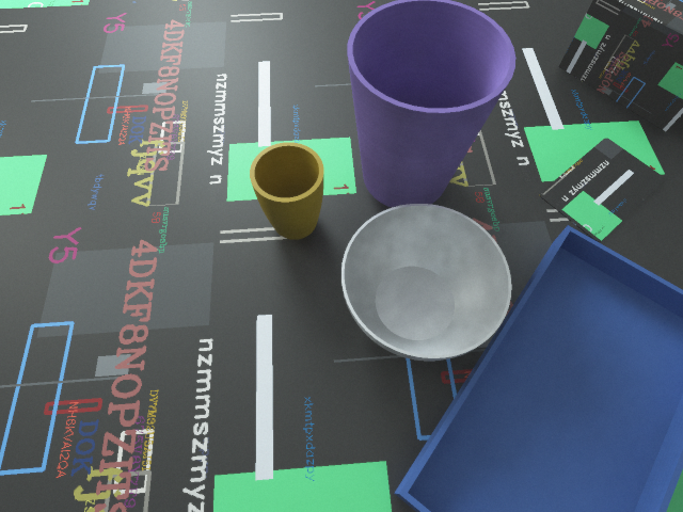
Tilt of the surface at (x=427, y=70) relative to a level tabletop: 83°
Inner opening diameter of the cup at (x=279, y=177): 0.039 m
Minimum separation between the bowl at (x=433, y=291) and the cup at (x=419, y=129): 0.019 m
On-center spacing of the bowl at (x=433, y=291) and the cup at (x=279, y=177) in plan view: 0.103 m
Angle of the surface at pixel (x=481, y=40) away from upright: 7°
